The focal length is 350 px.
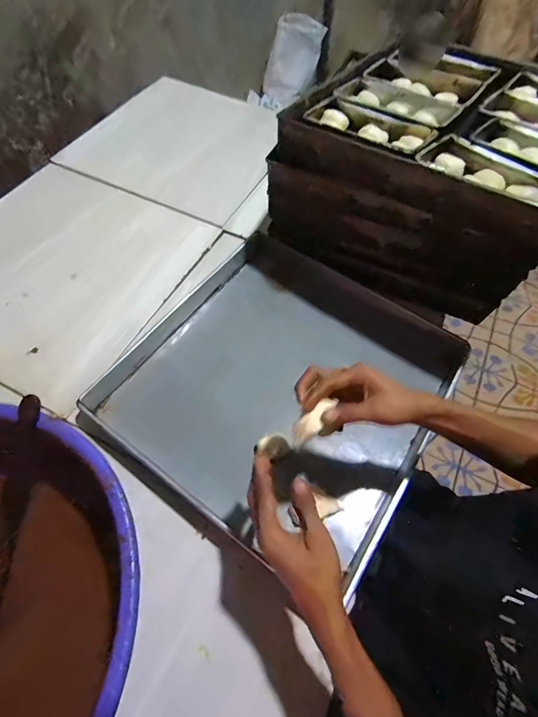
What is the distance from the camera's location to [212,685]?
44.3 centimetres

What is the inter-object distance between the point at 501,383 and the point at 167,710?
5.782ft

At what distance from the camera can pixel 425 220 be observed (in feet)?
1.688

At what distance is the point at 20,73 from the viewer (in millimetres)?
1137

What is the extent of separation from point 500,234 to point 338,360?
288mm

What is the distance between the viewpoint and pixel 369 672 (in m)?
0.294

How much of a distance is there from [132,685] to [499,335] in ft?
6.445

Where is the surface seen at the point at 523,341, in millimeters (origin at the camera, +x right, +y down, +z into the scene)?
(1298, -85, 1799)

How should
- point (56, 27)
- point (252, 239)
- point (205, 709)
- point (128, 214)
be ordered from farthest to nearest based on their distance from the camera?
point (56, 27), point (128, 214), point (252, 239), point (205, 709)

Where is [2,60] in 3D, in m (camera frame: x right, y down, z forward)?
(-0.819, -0.913, 1.081)

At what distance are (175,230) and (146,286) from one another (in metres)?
0.155

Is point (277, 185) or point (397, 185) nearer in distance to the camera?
point (397, 185)

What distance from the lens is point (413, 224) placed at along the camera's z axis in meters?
0.535

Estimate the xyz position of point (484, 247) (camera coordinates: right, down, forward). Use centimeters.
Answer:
(30.6, -15.8, 50.1)

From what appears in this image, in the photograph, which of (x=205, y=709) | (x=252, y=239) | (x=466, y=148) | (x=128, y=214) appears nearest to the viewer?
(x=205, y=709)

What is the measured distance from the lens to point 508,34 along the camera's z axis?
154.2 centimetres

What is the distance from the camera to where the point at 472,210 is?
0.459 metres

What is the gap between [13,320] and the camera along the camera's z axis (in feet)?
2.252

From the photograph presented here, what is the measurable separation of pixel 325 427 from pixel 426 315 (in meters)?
0.370

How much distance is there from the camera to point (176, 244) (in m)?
0.859

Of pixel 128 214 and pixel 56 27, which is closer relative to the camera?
pixel 128 214

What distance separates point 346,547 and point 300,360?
29.0 centimetres

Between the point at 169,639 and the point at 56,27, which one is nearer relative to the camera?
the point at 169,639
